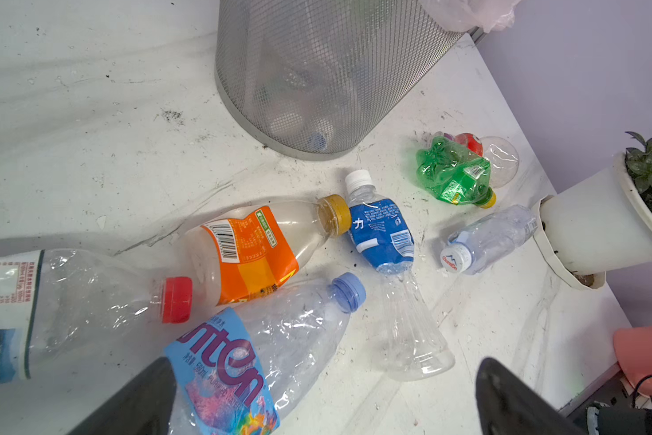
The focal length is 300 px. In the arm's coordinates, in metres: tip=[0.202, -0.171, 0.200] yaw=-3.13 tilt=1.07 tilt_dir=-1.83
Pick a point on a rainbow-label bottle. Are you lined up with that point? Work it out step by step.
Rainbow-label bottle: pixel (233, 382)
Spot straight below the gripper: (241, 389)
Offset right in the image ≈ -0.006 m
Offset up in the image ≈ 0.003 m
Image right, in the arm's axes = (cos(yaw), sin(yaw)) = (cos(-3.13), sin(-3.13)) = (-1.000, -0.012)
Image up, in the arm's axes = (-sin(yaw), cos(yaw)) = (0.012, -1.000)
Move = offset right × image right + offset up × image up = -0.006 × (-1.000, -0.012) + 0.003 × (0.012, -1.000) = (0.006, -0.003) m
New position = tip + move = (0.202, -0.171) + (0.006, -0.003) = (0.208, -0.174) m
Distance to move = √(0.006² + (-0.003)²) = 0.007 m
Lined up (within 0.02 m)? 0.007 < 0.02, so yes
